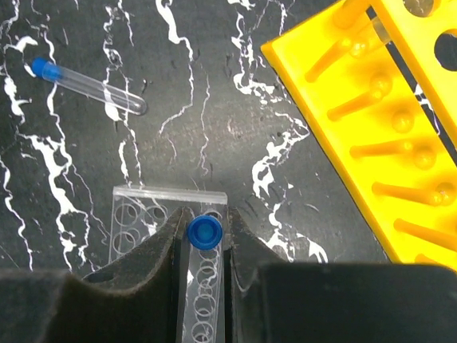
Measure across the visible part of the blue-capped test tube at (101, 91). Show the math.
True size ~ 8.6 cm
Edges: (32, 64), (147, 110)
Size in pixels = sqrt((147 - 32)**2 + (110 - 64)**2) = 124 px
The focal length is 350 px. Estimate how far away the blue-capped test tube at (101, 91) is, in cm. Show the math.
Depth = focal length * true size / size in pixels = 350 * 8.6 / 124 = 24.3 cm
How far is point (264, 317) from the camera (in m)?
0.03
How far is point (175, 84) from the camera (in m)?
0.26
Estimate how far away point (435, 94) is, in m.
0.17
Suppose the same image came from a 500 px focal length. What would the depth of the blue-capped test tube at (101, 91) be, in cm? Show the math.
Depth = focal length * true size / size in pixels = 500 * 8.6 / 124 = 34.7 cm
